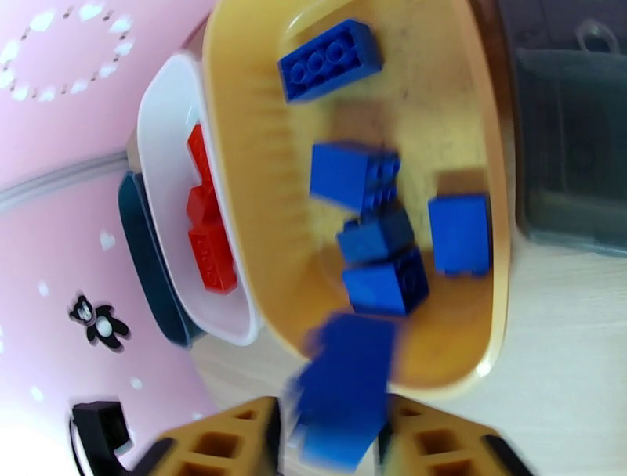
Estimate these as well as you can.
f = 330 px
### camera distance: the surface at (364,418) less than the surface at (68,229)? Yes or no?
Yes

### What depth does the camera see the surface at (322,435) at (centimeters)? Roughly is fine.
7 centimetres or so.

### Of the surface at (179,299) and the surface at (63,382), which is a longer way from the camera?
The surface at (63,382) is further away.

